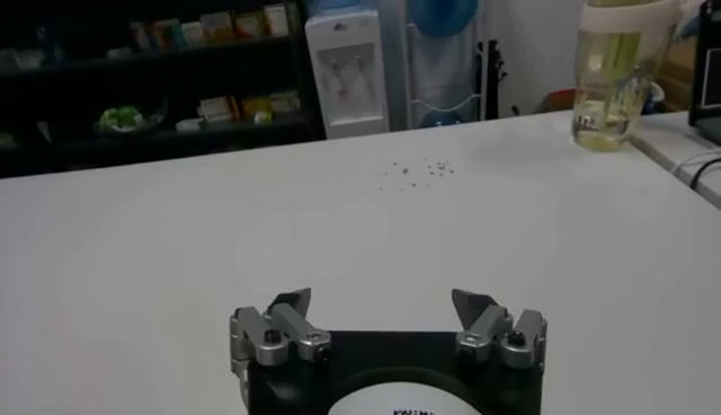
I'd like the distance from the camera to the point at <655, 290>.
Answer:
33.7 centimeters
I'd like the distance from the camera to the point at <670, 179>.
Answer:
46.2 centimeters
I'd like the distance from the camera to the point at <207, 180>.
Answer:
63.9 centimeters
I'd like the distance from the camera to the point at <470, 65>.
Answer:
187.0 centimeters
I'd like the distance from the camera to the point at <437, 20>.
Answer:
139.3 centimeters
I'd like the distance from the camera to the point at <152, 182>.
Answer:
66.8 centimeters
